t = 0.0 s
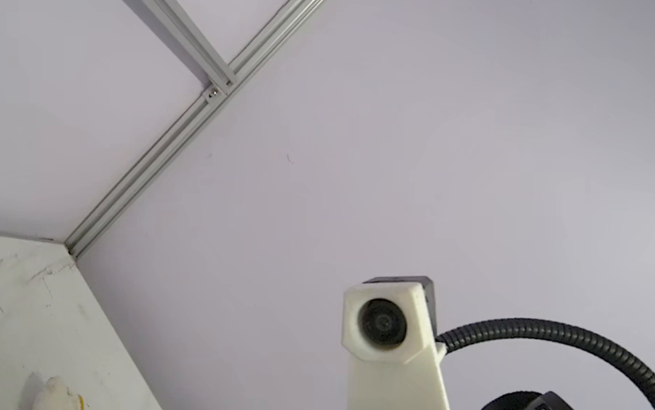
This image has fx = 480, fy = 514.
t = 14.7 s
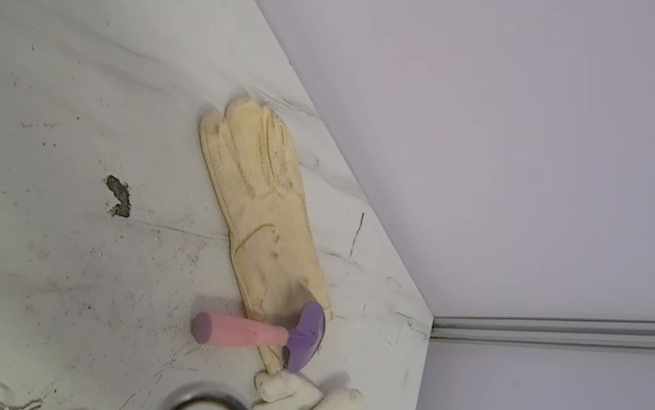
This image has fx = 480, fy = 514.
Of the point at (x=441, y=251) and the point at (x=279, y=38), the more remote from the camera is the point at (x=441, y=251).
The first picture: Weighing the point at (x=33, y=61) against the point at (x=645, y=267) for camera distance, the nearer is the point at (x=33, y=61).
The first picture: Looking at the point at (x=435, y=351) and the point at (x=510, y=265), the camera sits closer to the point at (x=435, y=351).
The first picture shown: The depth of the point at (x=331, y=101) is 0.784m.
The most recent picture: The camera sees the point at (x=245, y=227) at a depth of 0.450m.
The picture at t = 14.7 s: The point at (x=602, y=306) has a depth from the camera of 0.768m.
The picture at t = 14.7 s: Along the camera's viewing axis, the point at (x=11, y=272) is 0.258m out.
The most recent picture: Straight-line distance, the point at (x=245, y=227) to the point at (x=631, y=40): 0.367m.
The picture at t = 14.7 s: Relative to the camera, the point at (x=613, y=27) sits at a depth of 0.500m.
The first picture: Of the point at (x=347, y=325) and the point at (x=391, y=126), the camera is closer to the point at (x=347, y=325).
